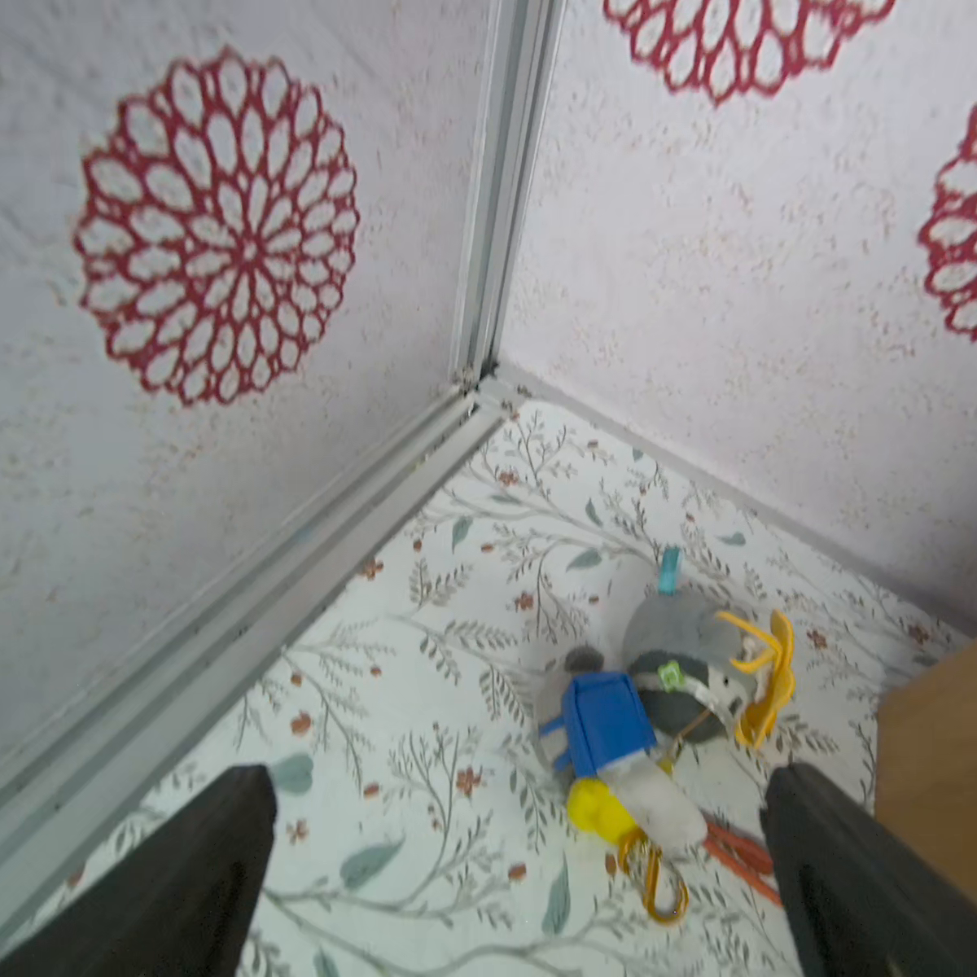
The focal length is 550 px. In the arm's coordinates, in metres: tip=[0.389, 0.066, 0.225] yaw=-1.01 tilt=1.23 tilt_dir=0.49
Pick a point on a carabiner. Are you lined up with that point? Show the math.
Carabiner: at (680, 908)
Going straight down, the gripper lands at: (438, 938)
Offset right in the image ≈ 0.118 m
Offset up in the image ≈ 0.013 m
Image right, in the arm's axes = (cos(yaw), sin(yaw)) = (cos(-1.01), sin(-1.01)) = (0.532, -0.847)
Image up, in the arm's axes = (-sin(yaw), cos(yaw)) = (0.847, 0.532)
Move = offset right * image right + offset up * image up = 0.118 * (0.532, -0.847) + 0.013 * (0.847, 0.532) = (0.074, -0.093) m
Goal = tip + move = (0.389, 0.066) + (0.074, -0.093) = (0.463, -0.027) m
Distance to move = sqrt(0.074^2 + (-0.093)^2) = 0.119 m
Lined up (within 0.02 m)? 0.119 >= 0.02, so no
